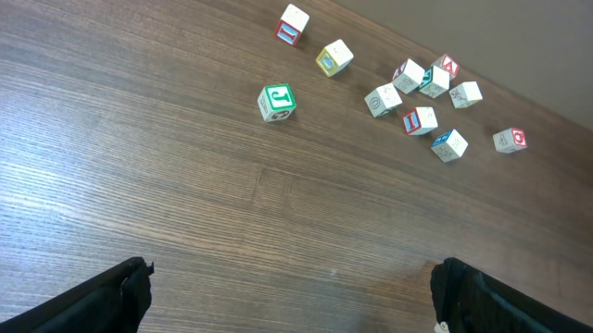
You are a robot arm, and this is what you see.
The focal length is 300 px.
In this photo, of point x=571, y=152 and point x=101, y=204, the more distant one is point x=571, y=152.
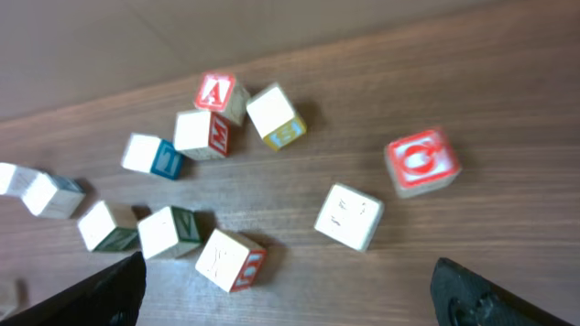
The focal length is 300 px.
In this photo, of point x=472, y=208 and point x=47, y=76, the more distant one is point x=47, y=76.
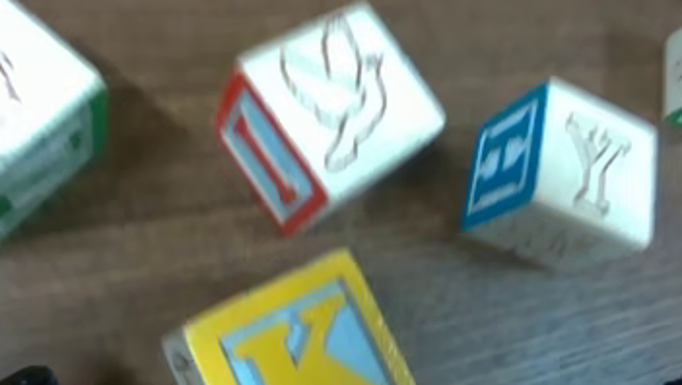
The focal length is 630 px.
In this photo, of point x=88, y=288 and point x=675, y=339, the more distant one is point x=675, y=339.
